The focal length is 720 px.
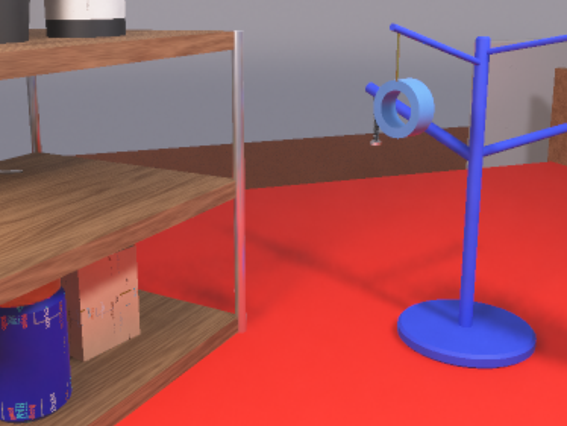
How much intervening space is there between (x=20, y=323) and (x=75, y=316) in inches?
4.46

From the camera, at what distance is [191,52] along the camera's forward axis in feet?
1.990

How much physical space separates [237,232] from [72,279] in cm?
17.1

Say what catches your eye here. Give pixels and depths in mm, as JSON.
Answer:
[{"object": "box", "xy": [102, 305], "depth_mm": 654}, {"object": "jar", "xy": [25, 355], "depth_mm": 535}]

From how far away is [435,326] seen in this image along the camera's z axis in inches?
29.18

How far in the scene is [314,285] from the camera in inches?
34.35

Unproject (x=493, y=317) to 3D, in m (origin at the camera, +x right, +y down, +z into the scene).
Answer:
(0.212, 0.105, 0.764)

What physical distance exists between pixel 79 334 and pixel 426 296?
0.402 metres

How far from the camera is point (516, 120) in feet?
5.537

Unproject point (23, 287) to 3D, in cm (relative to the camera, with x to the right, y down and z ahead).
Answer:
(-17.4, 5.0, 47.4)

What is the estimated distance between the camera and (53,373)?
1.820ft

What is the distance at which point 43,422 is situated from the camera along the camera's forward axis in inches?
21.97

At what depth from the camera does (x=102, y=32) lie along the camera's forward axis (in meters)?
0.582

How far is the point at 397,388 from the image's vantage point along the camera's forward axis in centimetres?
65.4
